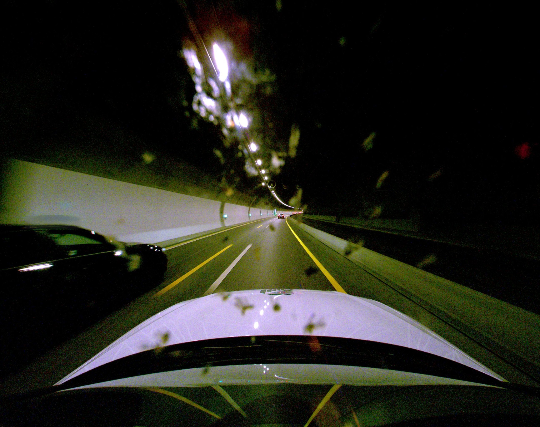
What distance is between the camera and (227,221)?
27.0 metres

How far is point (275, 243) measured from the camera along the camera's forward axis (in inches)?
405

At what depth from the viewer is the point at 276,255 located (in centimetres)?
721

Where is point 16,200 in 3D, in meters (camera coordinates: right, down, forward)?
(-6.90, -0.32, 5.42)

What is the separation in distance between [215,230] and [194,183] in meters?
4.87

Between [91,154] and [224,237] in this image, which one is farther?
[224,237]

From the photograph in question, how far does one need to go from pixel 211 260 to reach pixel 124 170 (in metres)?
5.91

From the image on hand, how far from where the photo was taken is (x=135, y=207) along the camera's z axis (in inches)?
391

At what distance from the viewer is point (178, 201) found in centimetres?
1411

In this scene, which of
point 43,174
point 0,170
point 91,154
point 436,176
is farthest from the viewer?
point 436,176

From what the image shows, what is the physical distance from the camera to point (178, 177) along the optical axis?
1292 cm

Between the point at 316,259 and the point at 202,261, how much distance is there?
3687 mm

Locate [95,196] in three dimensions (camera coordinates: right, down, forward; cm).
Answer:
(-680, -58, 772)

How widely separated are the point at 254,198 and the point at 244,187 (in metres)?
13.9

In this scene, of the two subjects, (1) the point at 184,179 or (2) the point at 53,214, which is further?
(1) the point at 184,179

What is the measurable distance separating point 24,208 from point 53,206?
71cm

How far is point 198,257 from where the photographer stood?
23.8 ft

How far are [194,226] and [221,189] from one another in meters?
6.43

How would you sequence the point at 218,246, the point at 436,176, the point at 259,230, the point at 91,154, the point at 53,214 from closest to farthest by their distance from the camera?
the point at 53,214 < the point at 91,154 < the point at 218,246 < the point at 436,176 < the point at 259,230

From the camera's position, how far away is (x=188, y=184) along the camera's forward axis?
14.7 meters

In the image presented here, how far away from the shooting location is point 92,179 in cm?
746

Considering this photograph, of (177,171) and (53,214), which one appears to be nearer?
(53,214)

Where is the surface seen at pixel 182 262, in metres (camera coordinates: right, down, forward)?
(-2.90, 1.59, 6.43)
